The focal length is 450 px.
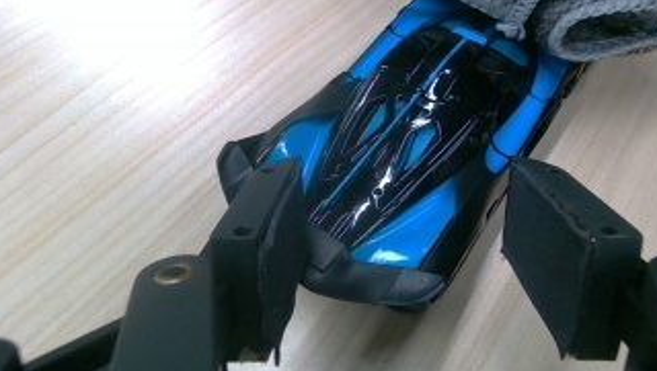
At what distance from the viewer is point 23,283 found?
147mm

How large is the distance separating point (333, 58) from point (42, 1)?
0.151 meters

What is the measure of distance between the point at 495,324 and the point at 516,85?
0.072 meters

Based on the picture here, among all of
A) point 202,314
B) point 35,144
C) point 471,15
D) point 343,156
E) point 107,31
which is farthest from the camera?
point 107,31

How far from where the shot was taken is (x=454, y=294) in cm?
13.1

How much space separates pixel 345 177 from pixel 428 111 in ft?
0.104

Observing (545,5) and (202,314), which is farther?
(545,5)

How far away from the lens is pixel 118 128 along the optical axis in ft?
0.580

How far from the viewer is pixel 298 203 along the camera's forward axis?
0.322 ft

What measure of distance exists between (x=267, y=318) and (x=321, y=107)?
71 mm

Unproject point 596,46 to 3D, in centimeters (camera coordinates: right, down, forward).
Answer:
(8.8, -4.6, 13.7)

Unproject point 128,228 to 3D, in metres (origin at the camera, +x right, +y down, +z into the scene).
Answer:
(-0.066, 0.014, 0.154)

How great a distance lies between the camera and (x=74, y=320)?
0.139 m

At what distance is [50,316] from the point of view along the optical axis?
0.141 metres

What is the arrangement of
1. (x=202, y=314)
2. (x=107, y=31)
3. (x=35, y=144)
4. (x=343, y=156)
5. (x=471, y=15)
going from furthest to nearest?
(x=107, y=31), (x=35, y=144), (x=471, y=15), (x=343, y=156), (x=202, y=314)

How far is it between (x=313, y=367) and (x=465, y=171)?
68 mm

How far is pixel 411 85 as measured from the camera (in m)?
0.131

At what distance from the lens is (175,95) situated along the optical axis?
183 mm

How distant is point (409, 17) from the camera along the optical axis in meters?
0.153

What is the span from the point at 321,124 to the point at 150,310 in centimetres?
7.6

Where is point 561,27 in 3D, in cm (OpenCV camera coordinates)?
(7.3, -4.9, 13.1)

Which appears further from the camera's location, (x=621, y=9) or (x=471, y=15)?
(x=471, y=15)

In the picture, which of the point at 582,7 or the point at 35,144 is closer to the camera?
the point at 582,7
